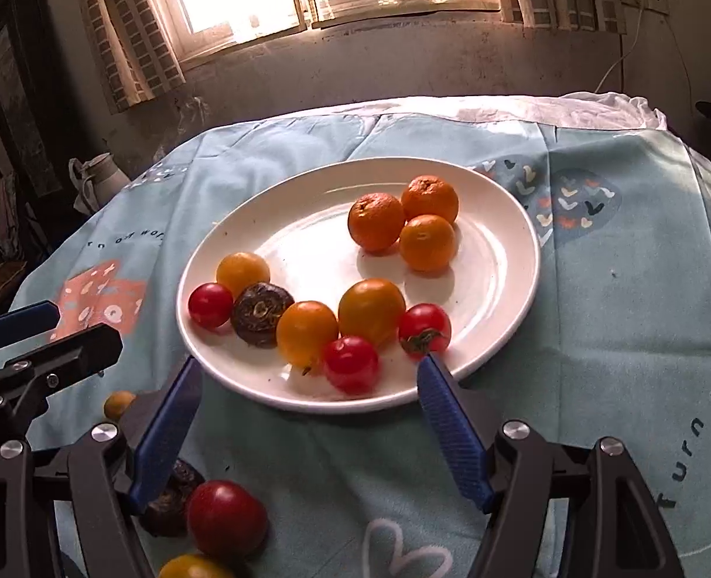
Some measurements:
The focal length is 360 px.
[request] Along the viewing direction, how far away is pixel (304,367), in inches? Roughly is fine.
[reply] About 8 inches
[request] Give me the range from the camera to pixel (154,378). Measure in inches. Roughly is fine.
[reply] About 8 inches
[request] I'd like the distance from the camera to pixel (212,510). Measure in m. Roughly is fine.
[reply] About 0.13 meters
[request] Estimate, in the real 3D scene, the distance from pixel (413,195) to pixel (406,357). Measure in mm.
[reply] About 123 millimeters
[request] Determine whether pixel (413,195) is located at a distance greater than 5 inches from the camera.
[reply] Yes
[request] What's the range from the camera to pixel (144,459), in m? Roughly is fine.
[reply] About 0.07 meters
